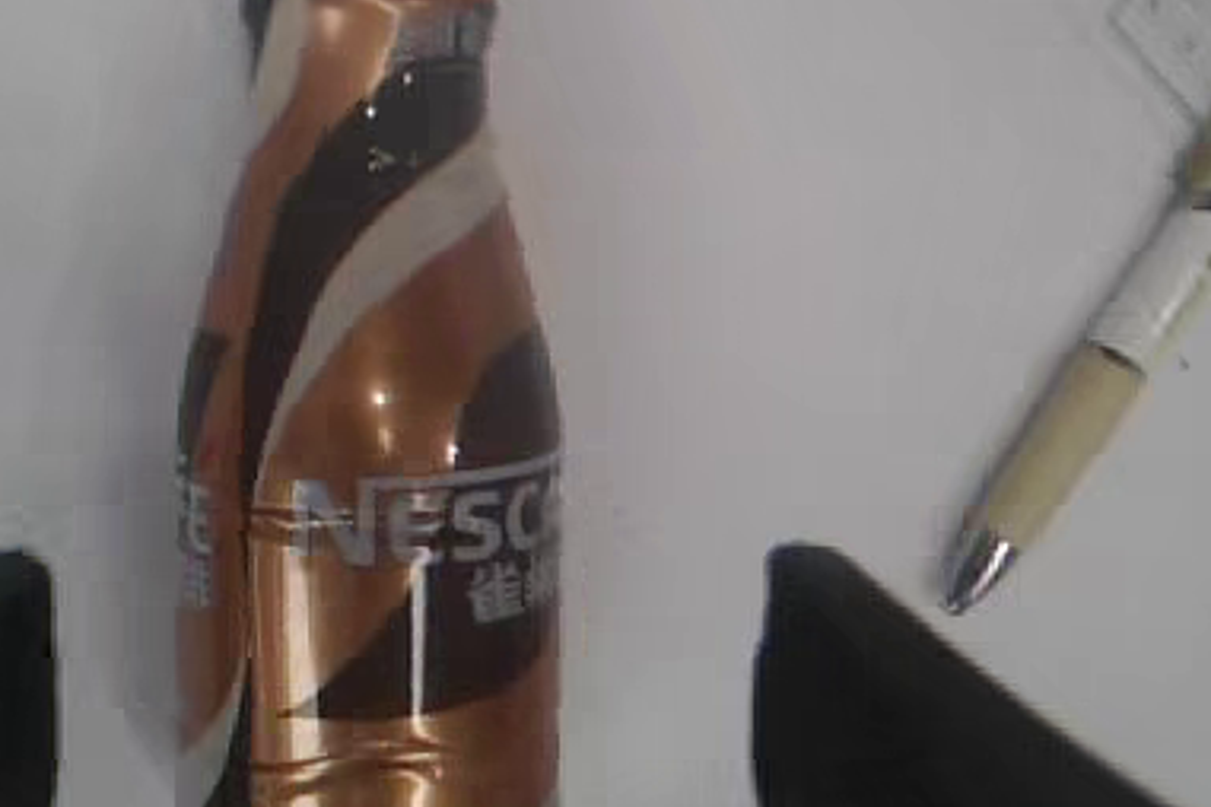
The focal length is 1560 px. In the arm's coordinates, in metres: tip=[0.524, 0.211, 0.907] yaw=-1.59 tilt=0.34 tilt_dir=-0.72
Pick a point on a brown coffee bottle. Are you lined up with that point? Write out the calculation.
Brown coffee bottle: at (379, 494)
Going straight down, the gripper lands at: (245, 410)
Offset right in the picture ≈ 0.017 m
Offset up in the picture ≈ -0.010 m
Picture right, in the arm's axes = (cos(yaw), sin(yaw)) = (cos(-1.59), sin(-1.59)) = (-0.019, -1.000)
Picture up, in the arm's axes = (-sin(yaw), cos(yaw)) = (1.000, -0.019)
Move = offset right × picture right + offset up × picture up = 0.017 × (-0.019, -1.000) + (-0.010) × (1.000, -0.019) = (-0.010, -0.017) m
Goal = tip + move = (0.524, 0.211) + (-0.010, -0.017) = (0.514, 0.194) m
Length of the move = √((-0.010)² + (-0.017)²) = 0.01972 m
Lined up (within 0.02 m)? 0.01972 < 0.02, so yes
